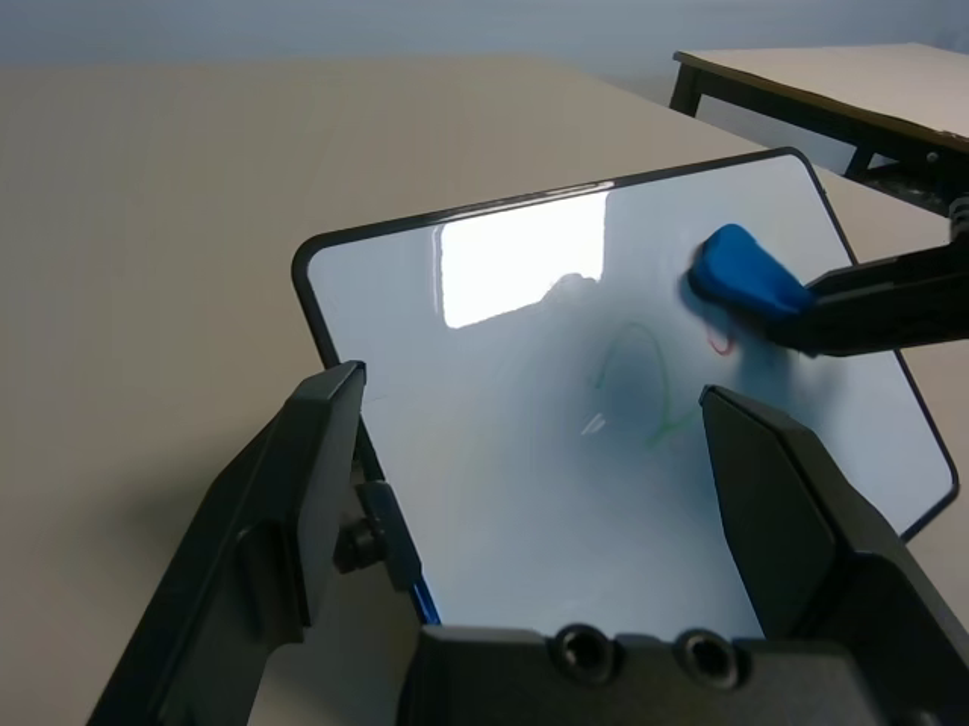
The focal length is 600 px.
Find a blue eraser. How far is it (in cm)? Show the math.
Location: (735, 273)
Edges: (704, 245), (779, 317)
Span in the image = √((779 - 704)² + (317 - 245)²) = 104 px
Actual span ≈ 3.2 cm
Depth = focal length · actual span / span in the image = 600 · 3.2 / 104 = 18.5 cm
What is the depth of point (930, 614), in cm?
6.8
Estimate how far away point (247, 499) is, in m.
0.078
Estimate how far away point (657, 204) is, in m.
0.183
